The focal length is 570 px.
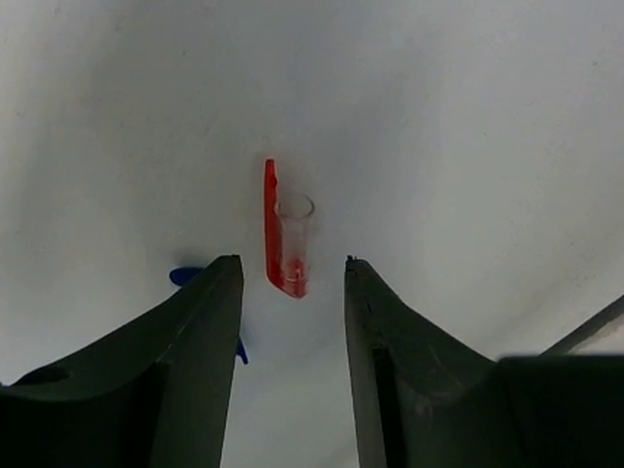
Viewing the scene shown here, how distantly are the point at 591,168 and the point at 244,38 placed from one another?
101 mm

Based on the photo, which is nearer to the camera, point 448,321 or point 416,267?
point 416,267

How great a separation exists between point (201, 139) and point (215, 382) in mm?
60

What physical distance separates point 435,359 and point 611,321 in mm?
154

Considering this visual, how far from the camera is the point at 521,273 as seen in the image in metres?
0.187

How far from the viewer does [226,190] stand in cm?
15.7

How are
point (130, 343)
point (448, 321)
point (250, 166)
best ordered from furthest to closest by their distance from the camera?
point (448, 321)
point (250, 166)
point (130, 343)

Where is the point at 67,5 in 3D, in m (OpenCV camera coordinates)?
(-0.053, -0.049, 0.120)

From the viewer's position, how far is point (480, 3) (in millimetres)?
123

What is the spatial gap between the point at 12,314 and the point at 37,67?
95 mm

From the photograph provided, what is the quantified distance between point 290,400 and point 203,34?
155mm

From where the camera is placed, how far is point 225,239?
0.557 ft

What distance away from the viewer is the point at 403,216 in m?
0.167

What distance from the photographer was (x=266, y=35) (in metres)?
0.126

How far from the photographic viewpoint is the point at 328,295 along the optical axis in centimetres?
19.0

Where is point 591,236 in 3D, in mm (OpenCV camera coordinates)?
(87, 1, 177)

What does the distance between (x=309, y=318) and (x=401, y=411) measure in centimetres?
13.3

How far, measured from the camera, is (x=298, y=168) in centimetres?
15.3

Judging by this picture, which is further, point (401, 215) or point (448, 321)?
point (448, 321)

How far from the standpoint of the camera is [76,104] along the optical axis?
0.447 feet

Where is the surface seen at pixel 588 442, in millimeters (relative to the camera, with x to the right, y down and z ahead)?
(15, 11, 32)

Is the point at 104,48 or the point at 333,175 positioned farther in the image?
the point at 333,175

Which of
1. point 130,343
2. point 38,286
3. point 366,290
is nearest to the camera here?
point 130,343
